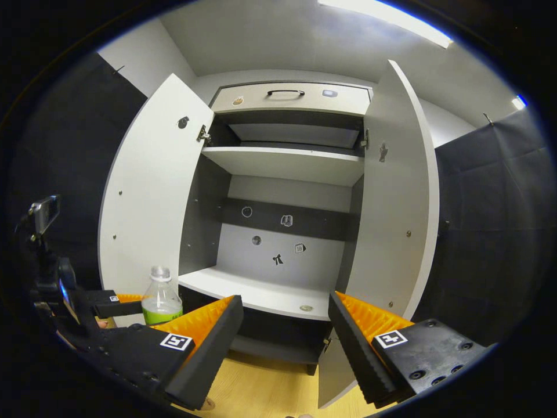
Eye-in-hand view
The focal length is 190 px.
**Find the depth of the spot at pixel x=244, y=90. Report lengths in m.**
0.509 m

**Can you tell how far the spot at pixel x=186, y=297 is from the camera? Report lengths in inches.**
19.4 in

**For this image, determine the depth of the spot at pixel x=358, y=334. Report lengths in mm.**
74 mm

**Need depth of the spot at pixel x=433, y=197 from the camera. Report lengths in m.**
0.139 m

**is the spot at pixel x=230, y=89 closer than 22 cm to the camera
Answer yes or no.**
no

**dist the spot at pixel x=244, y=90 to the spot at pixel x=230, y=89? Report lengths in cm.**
6.2 cm

